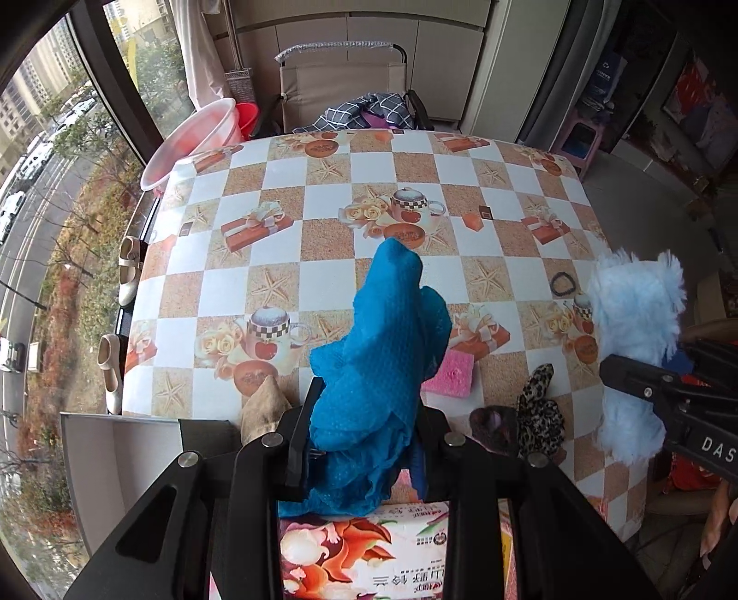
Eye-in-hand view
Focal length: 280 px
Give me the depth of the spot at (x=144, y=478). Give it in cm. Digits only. 23.1
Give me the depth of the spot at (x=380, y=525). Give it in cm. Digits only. 18.8
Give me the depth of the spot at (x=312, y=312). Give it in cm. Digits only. 31.1
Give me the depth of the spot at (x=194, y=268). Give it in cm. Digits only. 32.7
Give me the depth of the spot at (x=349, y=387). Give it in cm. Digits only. 7.0
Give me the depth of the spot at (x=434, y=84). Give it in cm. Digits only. 96.0
